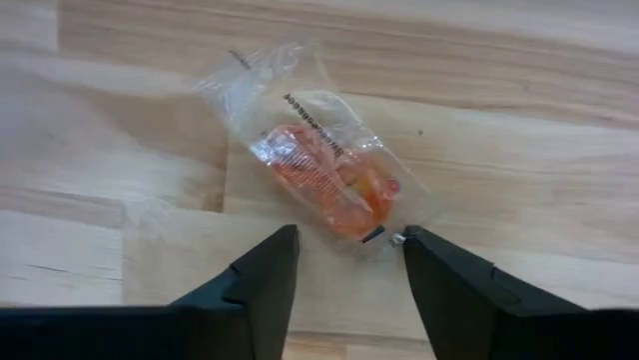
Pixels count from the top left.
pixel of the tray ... Not in view.
